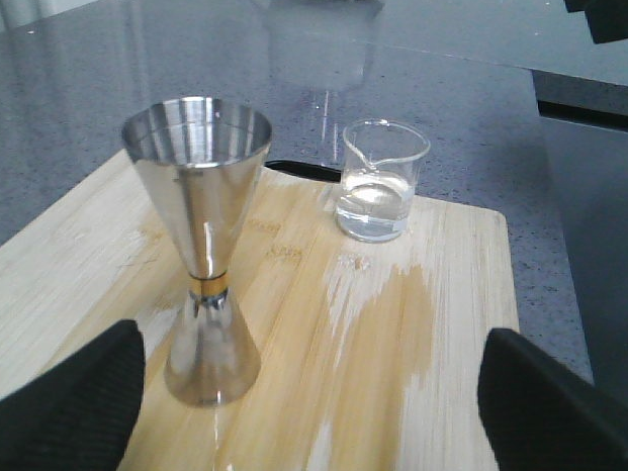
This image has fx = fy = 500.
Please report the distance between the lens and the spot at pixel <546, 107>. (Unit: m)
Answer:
0.700 meters
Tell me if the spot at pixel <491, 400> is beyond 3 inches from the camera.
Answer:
yep
